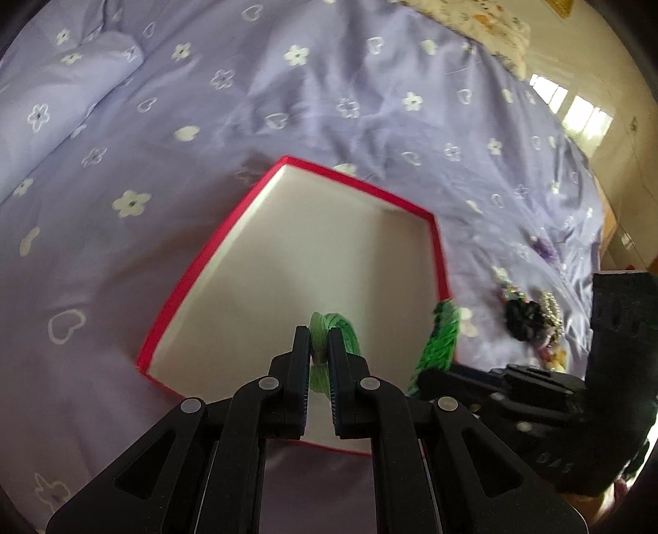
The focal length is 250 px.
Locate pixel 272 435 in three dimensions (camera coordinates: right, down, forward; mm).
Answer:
(-14, 52, 67)

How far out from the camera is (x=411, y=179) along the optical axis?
37.4 centimetres

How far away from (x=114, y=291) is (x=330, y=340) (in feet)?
0.57

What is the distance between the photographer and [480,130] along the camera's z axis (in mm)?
432

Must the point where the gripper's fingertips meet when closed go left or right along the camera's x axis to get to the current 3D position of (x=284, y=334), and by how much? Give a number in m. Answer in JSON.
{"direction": "left", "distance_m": 0.024}

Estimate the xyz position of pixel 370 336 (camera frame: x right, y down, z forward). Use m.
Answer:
(0.044, 0.054, 0.201)

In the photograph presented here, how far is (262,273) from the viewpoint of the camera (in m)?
0.21

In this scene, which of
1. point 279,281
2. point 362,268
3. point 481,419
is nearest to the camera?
point 481,419

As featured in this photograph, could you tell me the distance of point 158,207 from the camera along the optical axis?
216 mm

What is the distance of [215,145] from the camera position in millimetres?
297

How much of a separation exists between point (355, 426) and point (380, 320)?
0.503ft

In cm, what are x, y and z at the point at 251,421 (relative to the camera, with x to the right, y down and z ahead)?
(-1.9, 4.3, 6.1)

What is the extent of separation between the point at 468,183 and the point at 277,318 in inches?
18.46

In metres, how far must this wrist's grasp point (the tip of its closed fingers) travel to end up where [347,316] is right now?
0.08

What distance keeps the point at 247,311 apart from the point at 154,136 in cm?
30.4

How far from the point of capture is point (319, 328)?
126mm

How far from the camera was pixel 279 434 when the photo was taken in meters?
0.07

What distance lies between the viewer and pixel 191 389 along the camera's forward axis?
0.444 ft

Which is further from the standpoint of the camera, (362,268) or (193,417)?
(362,268)

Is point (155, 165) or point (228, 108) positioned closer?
point (155, 165)

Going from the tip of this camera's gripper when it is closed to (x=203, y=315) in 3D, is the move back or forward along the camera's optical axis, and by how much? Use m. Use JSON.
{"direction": "forward", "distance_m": 0.042}

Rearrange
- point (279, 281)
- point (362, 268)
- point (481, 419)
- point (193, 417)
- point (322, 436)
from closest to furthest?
1. point (193, 417)
2. point (481, 419)
3. point (322, 436)
4. point (279, 281)
5. point (362, 268)

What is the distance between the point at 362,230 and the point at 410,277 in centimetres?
7.4

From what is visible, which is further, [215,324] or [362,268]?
[362,268]

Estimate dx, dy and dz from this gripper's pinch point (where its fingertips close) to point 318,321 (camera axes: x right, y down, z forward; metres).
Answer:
(0.001, -0.008, 0.000)

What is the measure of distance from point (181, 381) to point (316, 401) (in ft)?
0.30

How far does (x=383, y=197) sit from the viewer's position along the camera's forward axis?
1.012 ft
